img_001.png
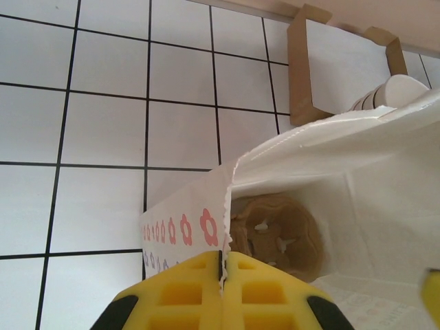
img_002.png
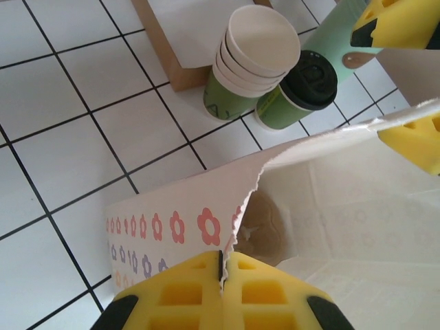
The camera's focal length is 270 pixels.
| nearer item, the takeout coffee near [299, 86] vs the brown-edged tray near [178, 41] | takeout coffee |
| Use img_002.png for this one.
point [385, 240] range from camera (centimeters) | 22.2 |
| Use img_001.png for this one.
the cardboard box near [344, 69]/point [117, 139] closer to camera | point [117, 139] |
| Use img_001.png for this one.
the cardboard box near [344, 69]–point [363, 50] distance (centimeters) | 7.3 |
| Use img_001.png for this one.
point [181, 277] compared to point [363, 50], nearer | point [181, 277] |
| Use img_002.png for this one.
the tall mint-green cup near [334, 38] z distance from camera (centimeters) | 43.8 |
